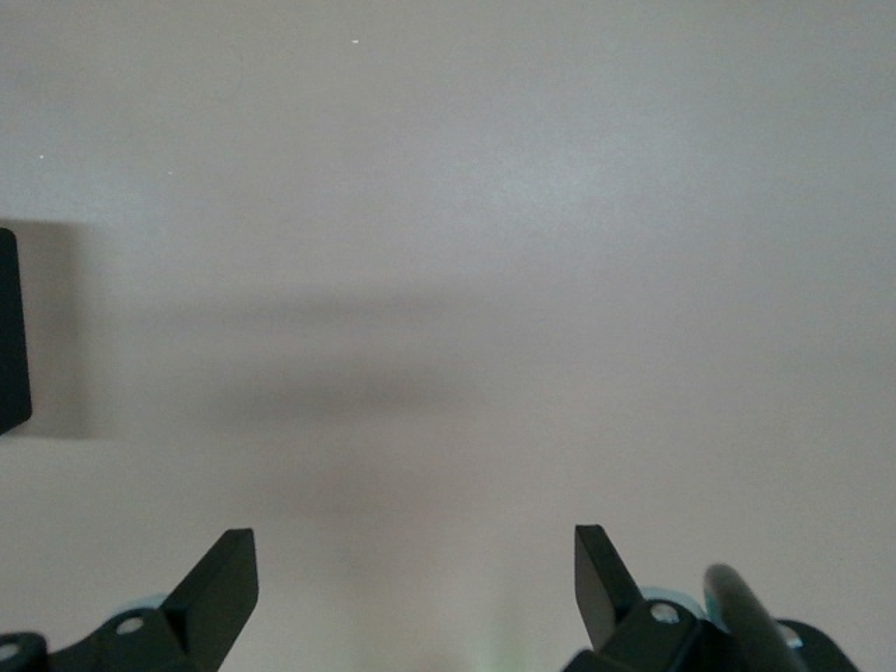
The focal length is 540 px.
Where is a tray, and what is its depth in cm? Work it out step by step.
Pixel: (11, 331)
Opposite edges: (16, 237), (16, 426)
Size in pixels = 426 - 237 = 189 px
Physical size: about 21.1 cm
Distance from the camera = focal length * physical size / size in pixels = 540 * 21.1 / 189 = 60.3 cm
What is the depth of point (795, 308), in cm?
59.0
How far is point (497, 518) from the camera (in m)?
0.649
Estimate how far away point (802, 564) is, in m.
0.651
